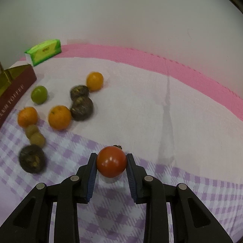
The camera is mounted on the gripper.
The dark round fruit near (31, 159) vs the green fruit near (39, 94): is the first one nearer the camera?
yes
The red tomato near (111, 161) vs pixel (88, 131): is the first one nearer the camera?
yes
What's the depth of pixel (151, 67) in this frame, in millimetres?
313
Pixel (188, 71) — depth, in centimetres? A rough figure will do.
34
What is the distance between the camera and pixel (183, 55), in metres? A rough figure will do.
0.34
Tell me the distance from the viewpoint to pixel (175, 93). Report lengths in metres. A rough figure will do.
0.25
